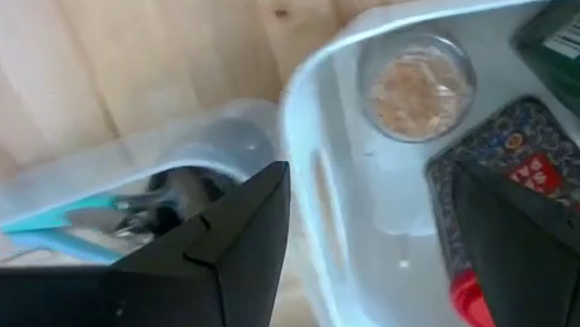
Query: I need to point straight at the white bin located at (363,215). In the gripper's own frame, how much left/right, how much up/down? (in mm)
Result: 1 millimeter right and 68 millimeters down.
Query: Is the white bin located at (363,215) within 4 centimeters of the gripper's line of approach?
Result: Nope.
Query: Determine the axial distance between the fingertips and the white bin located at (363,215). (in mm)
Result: 84 millimeters.
